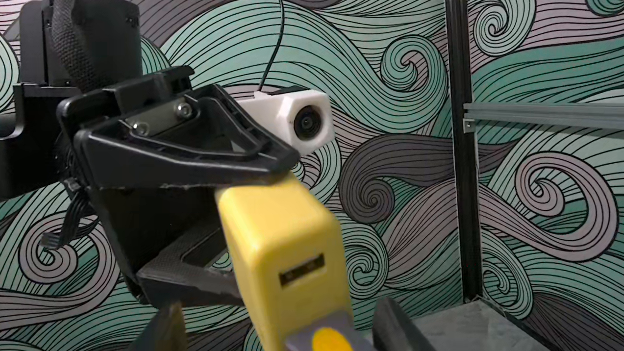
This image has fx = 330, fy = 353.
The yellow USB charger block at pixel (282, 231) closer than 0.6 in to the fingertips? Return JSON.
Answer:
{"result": false}
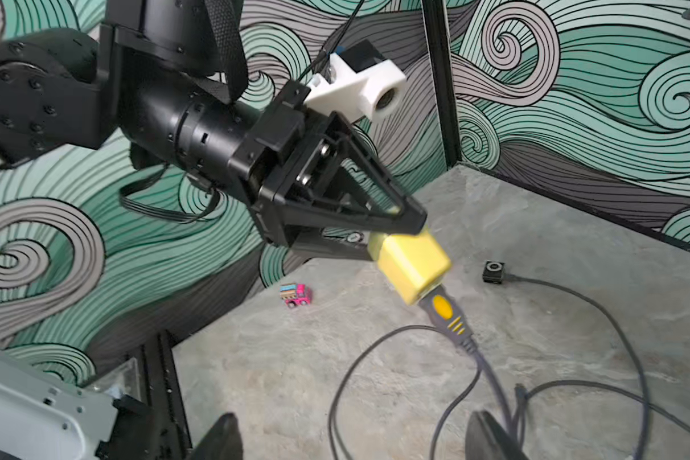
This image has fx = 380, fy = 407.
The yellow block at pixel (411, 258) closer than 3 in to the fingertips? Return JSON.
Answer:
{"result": false}
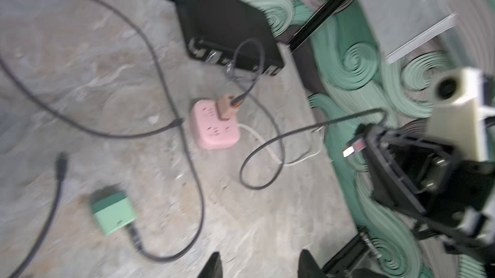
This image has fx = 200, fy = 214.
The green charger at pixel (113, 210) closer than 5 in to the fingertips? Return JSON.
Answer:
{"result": false}
